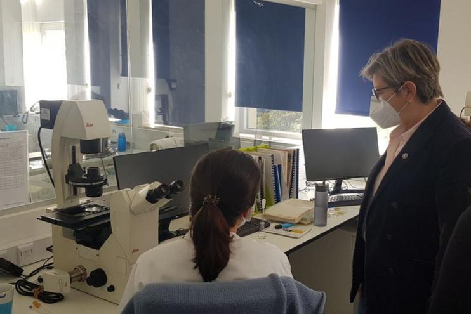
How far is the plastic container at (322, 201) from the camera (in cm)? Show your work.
Opposite edges: (320, 182), (320, 226)
True size across the view: about 24.0 cm
Size in pixels = 226 - 182 = 44 px
Focal length: about 470 px
Depth = focal length * true size / size in pixels = 470 * 24.0 / 44 = 256.4 cm
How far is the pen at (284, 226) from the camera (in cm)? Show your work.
Opposite edges: (274, 227), (294, 224)
True size across the view: about 10.5 cm
Size in pixels = sqrt((294 - 274)^2 + (227 - 224)^2) = 20 px
Depth = focal length * true size / size in pixels = 470 * 10.5 / 20 = 246.8 cm
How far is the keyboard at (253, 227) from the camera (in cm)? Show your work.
Opposite edges: (236, 233), (269, 222)
True size across the view: about 17.9 cm
Size in pixels = sqrt((269 - 236)^2 + (233 - 222)^2) = 35 px
Depth = focal length * true size / size in pixels = 470 * 17.9 / 35 = 240.4 cm
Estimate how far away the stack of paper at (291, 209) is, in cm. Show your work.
Opposite edges: (263, 211), (313, 214)
True size across the view: about 28.0 cm
Size in pixels = sqrt((313 - 263)^2 + (214 - 211)^2) = 50 px
Depth = focal length * true size / size in pixels = 470 * 28.0 / 50 = 263.2 cm
